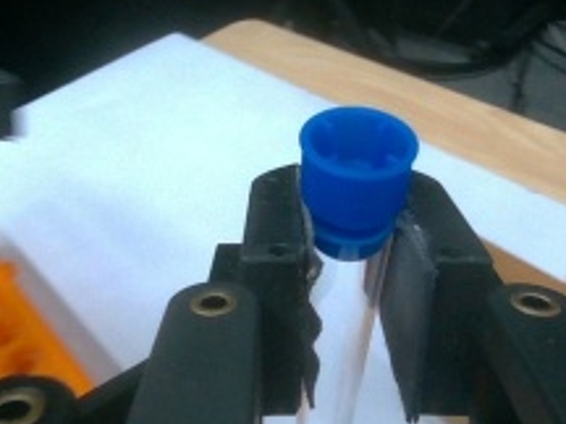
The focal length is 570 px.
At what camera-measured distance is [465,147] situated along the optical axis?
0.43m

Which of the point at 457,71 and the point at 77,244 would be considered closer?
the point at 77,244

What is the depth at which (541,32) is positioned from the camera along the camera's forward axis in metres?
1.73

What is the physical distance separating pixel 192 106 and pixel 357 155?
16.97 inches

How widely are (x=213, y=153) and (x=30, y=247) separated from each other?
144 millimetres

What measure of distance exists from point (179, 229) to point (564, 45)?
5.510 ft

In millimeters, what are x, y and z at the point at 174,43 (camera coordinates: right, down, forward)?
(-111, -173, 575)

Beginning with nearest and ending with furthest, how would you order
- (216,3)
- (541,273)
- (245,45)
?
(541,273)
(245,45)
(216,3)

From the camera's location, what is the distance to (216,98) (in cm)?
49.1

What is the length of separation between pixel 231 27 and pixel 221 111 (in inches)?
7.93

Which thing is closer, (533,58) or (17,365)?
(17,365)

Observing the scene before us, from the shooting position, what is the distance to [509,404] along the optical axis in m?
0.07

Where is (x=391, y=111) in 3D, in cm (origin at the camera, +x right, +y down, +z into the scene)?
(9.2, -8.6, 48.0)

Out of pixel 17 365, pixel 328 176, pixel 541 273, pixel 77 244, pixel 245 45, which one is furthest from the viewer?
pixel 245 45

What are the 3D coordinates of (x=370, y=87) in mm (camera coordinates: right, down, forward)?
(79, -113, 511)

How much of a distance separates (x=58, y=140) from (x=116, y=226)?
0.13 meters

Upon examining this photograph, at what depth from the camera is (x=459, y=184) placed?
37.6 cm

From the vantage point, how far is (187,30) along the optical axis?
1.42 metres

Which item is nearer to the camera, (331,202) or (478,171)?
(331,202)

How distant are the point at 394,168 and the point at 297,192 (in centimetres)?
2.0

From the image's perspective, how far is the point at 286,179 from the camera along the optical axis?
0.288ft

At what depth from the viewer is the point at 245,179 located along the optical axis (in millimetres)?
405

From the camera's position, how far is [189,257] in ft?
1.17
